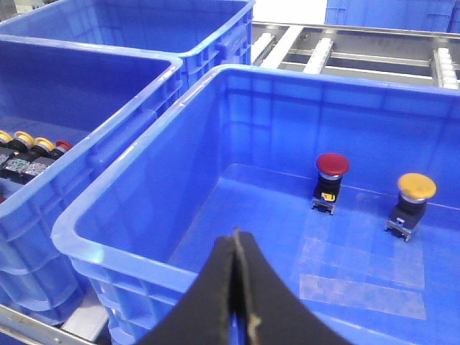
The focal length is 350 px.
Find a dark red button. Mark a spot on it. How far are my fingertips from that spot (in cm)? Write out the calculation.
Where the fingertips would meet: pixel (235, 260), depth ≈ 11.7 cm
Dark red button: pixel (333, 164), depth ≈ 41.2 cm
Forward = object depth - fingertip depth = 41.2 - 11.7 = 29.5 cm
Right of the fingertips ≈ 11.6 cm
Down from the fingertips ≈ -3.2 cm
Total distance = √(forward² + right² + down²) = √(29.5² + 11.6² + (-3.2)²) = 31.9 cm
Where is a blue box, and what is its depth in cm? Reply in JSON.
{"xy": [157, 23], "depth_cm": 78.4}
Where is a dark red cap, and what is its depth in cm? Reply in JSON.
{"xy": [65, 144], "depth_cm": 53.9}
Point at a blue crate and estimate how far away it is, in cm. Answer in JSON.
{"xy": [95, 98], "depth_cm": 56.3}
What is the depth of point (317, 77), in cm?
41.3
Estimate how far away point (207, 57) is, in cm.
53.1
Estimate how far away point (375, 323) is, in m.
0.333
